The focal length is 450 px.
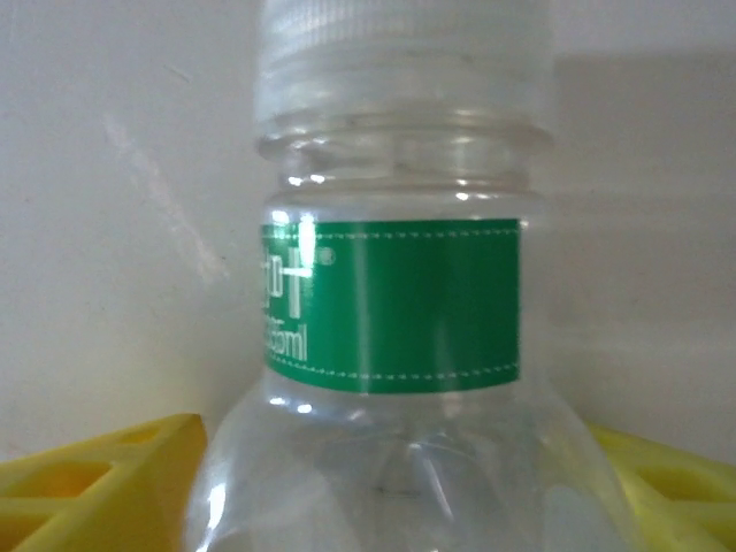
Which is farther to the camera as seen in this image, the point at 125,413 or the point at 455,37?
the point at 125,413

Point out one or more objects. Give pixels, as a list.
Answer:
- bottle (390,305)

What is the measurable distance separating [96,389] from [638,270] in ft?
0.38

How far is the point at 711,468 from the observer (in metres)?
0.07

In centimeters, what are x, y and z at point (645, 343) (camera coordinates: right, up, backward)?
(5.7, -1.4, -9.1)

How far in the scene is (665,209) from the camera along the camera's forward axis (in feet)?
0.28

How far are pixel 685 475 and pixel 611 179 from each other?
0.05 m

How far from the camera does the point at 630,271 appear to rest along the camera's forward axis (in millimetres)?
88

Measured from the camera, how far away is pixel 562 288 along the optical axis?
8.9cm

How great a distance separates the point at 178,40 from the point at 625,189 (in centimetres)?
8.7

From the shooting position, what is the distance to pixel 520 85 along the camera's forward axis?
3.21 inches

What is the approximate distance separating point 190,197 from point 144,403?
4.6 centimetres

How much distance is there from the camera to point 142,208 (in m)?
0.09

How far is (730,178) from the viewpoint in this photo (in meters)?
0.08

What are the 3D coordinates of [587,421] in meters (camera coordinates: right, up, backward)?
(0.047, -0.031, -0.094)

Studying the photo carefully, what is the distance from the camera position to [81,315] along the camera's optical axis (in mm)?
93

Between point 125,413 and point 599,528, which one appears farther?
point 125,413
